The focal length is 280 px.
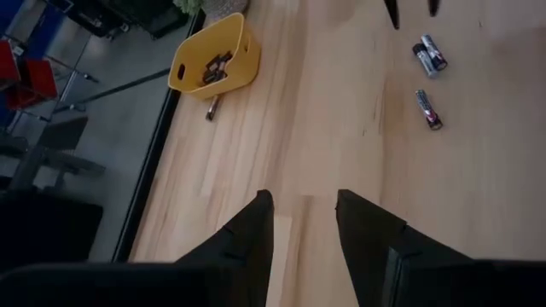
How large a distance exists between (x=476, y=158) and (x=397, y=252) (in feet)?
0.725

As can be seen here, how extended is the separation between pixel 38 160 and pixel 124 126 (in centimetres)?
68.6

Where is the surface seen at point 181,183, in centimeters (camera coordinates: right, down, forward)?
(-14.7, 4.4, 43.5)

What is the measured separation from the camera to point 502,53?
24.7cm

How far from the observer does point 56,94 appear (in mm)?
3046

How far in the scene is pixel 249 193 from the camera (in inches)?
13.83

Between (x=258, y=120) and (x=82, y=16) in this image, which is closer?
(x=258, y=120)

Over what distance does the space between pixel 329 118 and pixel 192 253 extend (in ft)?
0.931

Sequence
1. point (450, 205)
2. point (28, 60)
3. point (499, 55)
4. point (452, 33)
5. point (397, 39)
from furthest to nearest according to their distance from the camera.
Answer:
1. point (28, 60)
2. point (397, 39)
3. point (452, 33)
4. point (499, 55)
5. point (450, 205)

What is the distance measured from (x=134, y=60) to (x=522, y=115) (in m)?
3.422

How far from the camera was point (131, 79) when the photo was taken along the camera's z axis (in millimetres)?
2860

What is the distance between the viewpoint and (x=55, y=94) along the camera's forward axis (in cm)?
303.9

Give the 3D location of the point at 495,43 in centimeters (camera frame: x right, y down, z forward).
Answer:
(20.4, -10.4, 25.3)

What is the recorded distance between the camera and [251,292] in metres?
0.067

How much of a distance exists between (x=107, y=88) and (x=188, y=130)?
3.270 metres

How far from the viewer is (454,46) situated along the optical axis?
27.4 cm

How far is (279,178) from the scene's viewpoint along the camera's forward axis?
13.14 inches

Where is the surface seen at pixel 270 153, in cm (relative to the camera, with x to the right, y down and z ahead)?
(-0.5, -0.4, 35.5)

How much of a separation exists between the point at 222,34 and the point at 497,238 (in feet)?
1.457

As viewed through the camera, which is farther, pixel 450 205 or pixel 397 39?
pixel 397 39

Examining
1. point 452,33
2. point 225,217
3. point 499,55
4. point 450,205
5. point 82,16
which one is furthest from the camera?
point 82,16

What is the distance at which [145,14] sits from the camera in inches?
103.79

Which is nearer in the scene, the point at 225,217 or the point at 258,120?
the point at 225,217
